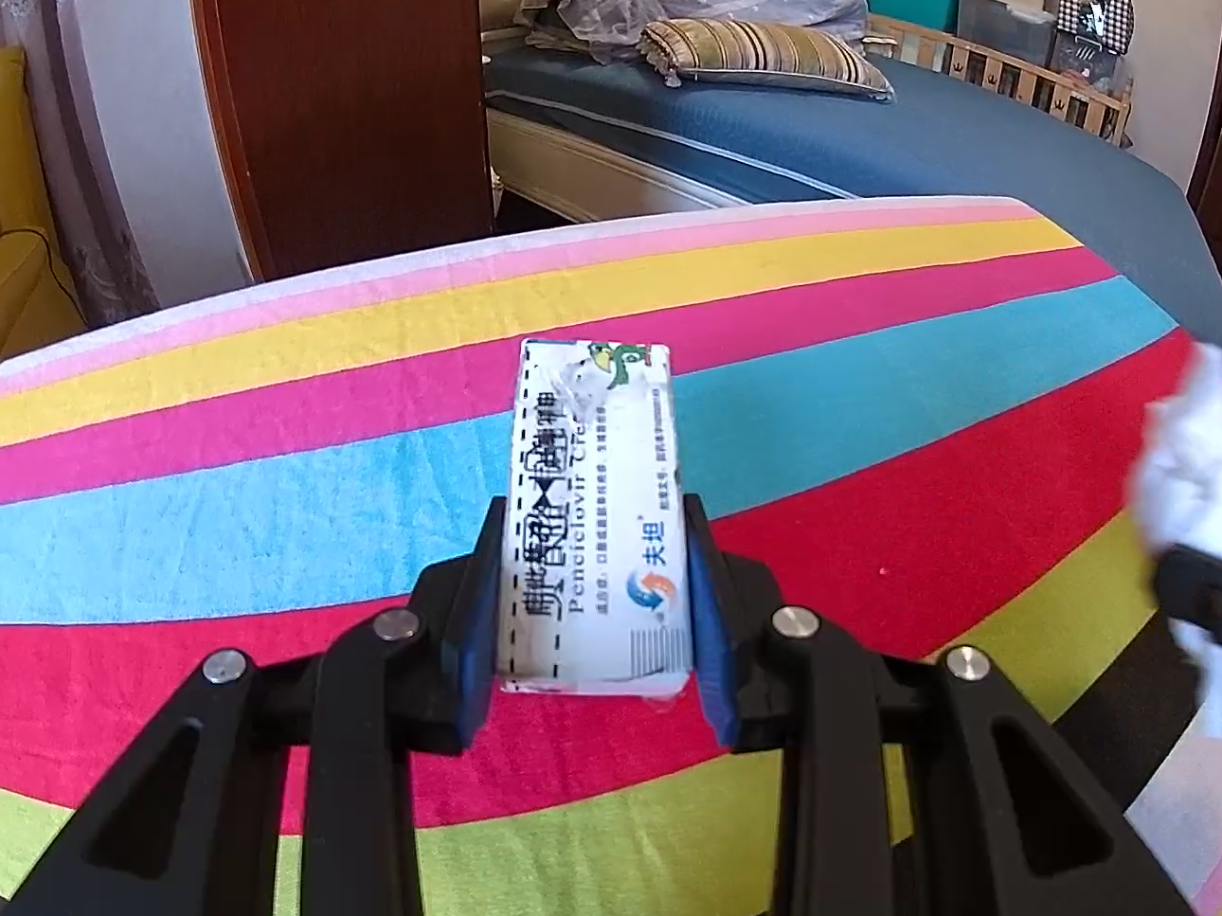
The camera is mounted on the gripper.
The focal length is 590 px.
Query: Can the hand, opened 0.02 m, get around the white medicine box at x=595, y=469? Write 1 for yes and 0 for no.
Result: 0
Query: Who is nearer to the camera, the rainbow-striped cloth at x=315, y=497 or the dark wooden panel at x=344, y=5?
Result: The rainbow-striped cloth is closer to the camera.
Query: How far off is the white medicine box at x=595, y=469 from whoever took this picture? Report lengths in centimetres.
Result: It's about 11 cm away.
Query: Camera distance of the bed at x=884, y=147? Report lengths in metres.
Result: Its depth is about 0.87 m.
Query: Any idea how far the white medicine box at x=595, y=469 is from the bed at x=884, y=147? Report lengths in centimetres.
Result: Looks like 99 cm.
